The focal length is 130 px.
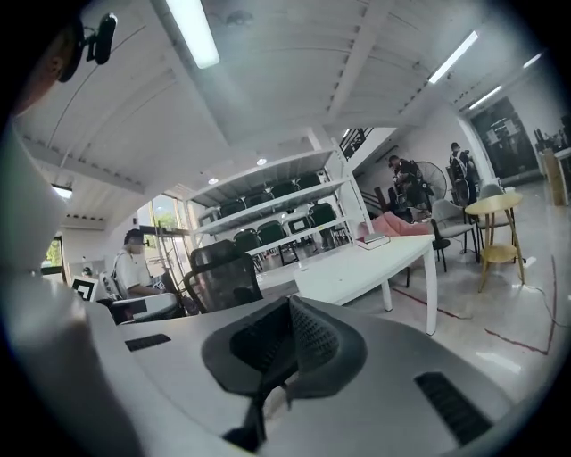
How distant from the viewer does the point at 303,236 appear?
1.459m

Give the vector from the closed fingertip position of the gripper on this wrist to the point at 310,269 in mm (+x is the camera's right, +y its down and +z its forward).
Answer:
(197, 233, 897)

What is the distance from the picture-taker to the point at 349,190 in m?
2.016

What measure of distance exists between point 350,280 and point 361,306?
1.224 meters

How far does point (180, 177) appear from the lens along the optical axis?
7.126ft

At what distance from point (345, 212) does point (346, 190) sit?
0.361 meters

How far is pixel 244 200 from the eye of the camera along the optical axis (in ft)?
5.308

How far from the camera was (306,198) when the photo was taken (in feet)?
6.116

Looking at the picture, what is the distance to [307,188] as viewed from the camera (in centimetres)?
149.5

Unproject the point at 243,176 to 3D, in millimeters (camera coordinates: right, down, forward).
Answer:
(-508, -657, 1496)

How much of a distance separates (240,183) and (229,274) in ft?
4.003

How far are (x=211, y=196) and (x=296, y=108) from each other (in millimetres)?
2083

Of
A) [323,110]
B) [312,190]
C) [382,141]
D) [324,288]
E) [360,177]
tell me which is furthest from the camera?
[360,177]

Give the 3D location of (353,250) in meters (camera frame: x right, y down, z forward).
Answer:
(0.567, 0.156, 1.060)

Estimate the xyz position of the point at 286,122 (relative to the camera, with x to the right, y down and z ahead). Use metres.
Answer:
(0.015, -2.039, 2.130)

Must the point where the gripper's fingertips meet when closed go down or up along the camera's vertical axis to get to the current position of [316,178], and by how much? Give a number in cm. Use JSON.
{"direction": "up", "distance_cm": 74.7}

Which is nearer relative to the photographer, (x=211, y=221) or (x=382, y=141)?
(x=211, y=221)

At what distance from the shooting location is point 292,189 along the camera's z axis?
5.375 feet

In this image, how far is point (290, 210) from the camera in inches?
84.15

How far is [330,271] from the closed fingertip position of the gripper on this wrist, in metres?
0.774

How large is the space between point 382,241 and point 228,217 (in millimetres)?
1478

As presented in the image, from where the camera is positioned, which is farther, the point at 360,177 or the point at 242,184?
the point at 360,177

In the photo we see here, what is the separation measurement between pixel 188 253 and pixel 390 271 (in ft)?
24.832

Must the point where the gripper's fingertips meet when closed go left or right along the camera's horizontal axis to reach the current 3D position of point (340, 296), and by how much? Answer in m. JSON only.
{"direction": "right", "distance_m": 0.233}

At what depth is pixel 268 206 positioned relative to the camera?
147.7 centimetres

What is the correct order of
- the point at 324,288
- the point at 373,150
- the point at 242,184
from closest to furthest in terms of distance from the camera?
the point at 324,288 < the point at 242,184 < the point at 373,150

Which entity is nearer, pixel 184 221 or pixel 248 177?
pixel 248 177
